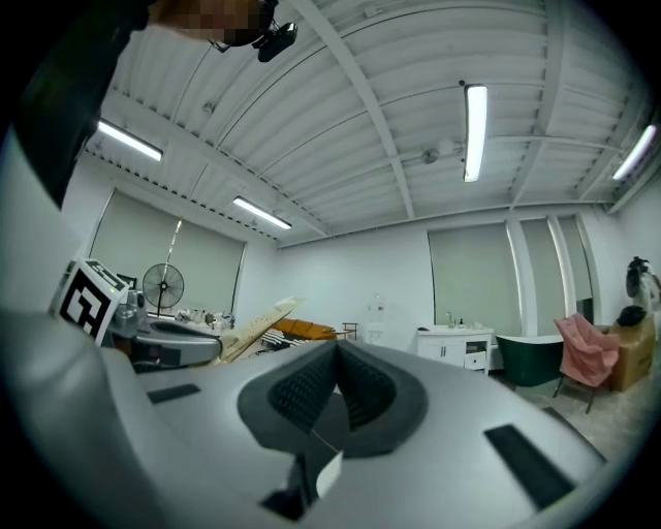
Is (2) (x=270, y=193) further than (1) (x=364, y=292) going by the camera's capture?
No

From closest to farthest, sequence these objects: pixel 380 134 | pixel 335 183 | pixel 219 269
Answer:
pixel 380 134 < pixel 335 183 < pixel 219 269

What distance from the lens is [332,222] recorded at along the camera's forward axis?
11.756 ft

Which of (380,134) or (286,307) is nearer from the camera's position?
(286,307)

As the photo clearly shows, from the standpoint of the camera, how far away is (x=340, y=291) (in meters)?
3.380

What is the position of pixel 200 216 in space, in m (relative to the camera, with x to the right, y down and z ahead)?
(-3.178, -1.098, 2.987)

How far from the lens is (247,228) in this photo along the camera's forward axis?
4055mm

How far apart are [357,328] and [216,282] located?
11.728ft

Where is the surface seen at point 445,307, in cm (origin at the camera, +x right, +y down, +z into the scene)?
(189.0, 76.3, 226.7)

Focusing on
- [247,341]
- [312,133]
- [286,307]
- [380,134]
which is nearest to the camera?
[247,341]

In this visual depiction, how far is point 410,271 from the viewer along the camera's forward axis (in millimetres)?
2718

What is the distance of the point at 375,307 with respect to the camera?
250.1 centimetres

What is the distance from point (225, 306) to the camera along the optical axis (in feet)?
11.596

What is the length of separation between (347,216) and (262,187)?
1.774m

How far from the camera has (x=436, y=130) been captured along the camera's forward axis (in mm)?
1241

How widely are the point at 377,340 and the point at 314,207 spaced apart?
2.671 m

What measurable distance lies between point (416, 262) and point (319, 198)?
2.147m

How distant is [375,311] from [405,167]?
2233 mm

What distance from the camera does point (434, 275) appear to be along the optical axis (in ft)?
8.207

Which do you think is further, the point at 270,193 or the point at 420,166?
the point at 270,193

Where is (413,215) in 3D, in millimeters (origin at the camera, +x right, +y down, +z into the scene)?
(1461, -864, 2628)

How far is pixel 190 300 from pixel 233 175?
3.023 m

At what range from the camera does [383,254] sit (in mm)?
3083
